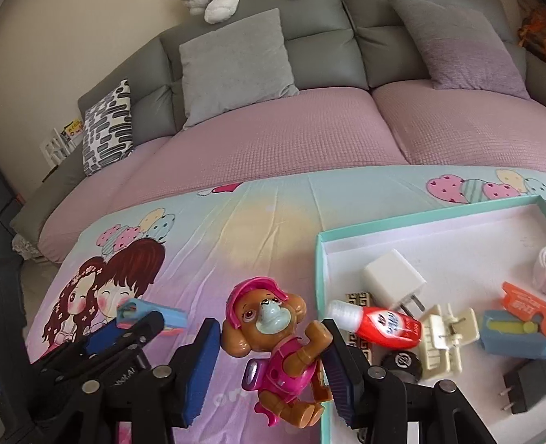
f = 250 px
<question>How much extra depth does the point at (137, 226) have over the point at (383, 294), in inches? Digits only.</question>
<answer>9.6</answer>
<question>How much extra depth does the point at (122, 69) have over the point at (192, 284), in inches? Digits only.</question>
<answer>25.9</answer>
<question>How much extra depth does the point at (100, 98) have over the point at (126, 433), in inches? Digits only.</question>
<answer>33.7</answer>
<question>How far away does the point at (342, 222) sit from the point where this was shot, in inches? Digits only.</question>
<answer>10.6</answer>
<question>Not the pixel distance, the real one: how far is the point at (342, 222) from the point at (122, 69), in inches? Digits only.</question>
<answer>52.1</answer>
